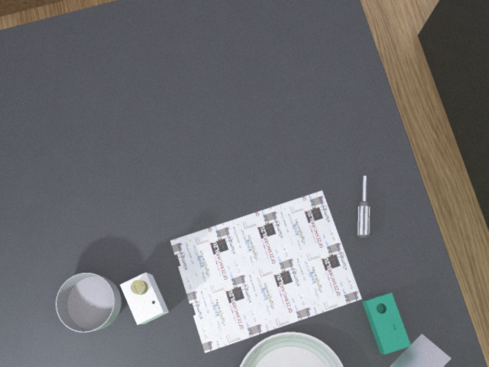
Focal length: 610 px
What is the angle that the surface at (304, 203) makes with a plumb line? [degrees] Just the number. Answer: 90
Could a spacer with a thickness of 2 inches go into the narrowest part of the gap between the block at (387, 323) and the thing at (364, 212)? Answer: Yes
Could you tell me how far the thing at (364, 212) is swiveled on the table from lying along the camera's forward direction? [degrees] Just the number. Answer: 4
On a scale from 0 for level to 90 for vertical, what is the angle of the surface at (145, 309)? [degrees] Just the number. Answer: 0
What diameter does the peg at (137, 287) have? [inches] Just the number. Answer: 1
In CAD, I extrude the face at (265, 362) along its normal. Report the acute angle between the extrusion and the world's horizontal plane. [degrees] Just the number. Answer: 89
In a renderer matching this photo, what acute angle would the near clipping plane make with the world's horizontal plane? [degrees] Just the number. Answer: 12
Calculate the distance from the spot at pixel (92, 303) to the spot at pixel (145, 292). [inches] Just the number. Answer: 5
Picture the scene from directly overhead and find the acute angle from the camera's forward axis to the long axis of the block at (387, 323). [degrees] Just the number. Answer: 17
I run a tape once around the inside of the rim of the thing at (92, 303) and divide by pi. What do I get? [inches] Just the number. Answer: 4
